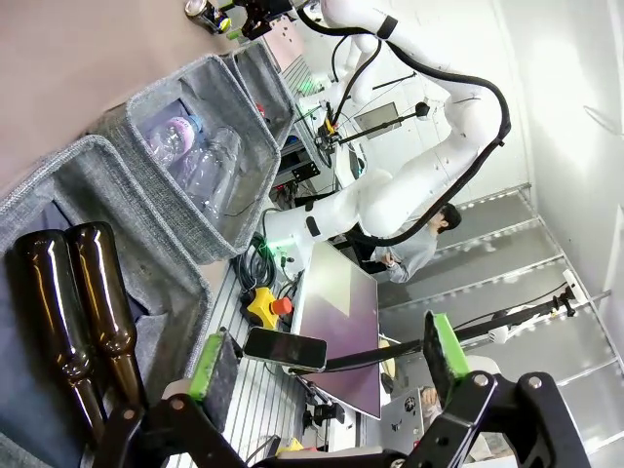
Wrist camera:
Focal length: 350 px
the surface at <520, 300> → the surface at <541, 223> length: 0.9m
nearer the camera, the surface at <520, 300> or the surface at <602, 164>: the surface at <602, 164>
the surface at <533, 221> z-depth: 3.0m
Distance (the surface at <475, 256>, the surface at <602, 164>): 1.6m
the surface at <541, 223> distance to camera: 3.0m
